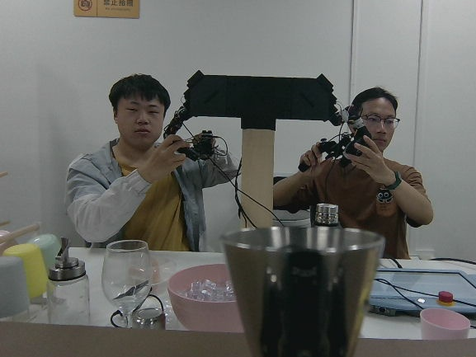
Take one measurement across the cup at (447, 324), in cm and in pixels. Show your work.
Real size ≈ 7.7 cm
Endpoints: (421, 324), (469, 324)
Size in pixels = 469 - 421 = 48 px
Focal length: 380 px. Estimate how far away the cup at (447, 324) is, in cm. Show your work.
Distance from the camera = focal length · real size / size in pixels = 380 · 7.7 / 48 = 61.0 cm
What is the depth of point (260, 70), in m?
2.37
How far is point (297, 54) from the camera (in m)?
2.37
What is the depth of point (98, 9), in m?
2.34
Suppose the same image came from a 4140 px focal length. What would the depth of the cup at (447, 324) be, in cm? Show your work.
Distance from the camera = focal length · real size / size in pixels = 4140 · 7.7 / 48 = 664.1 cm
